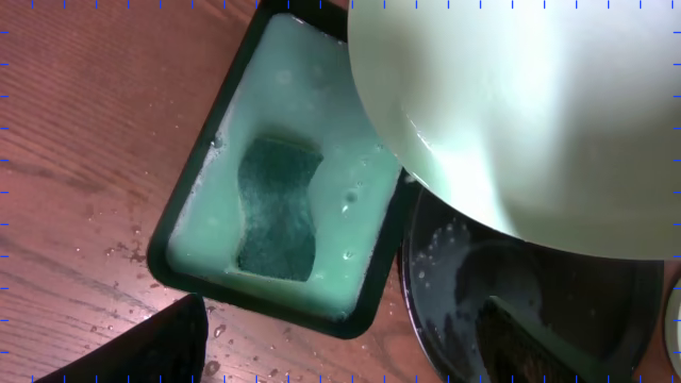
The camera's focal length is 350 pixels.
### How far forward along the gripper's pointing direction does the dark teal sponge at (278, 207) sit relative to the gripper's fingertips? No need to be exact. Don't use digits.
Twenty centimetres.

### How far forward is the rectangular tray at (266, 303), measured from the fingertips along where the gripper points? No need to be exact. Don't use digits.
Sixteen centimetres.

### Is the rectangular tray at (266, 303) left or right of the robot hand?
Left.

